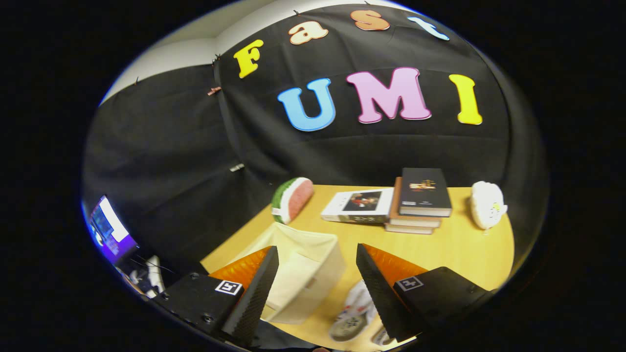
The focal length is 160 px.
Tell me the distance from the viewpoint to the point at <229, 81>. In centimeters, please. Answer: I'd estimate 89.9 cm.
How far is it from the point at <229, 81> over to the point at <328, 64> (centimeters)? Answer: 85.5 cm or so.
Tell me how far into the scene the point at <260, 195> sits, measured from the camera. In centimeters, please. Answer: Maybe 126.4 cm.
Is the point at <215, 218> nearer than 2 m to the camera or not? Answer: yep
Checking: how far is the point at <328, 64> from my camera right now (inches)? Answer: Depth: 23.9 in.
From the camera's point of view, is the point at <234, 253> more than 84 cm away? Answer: nope
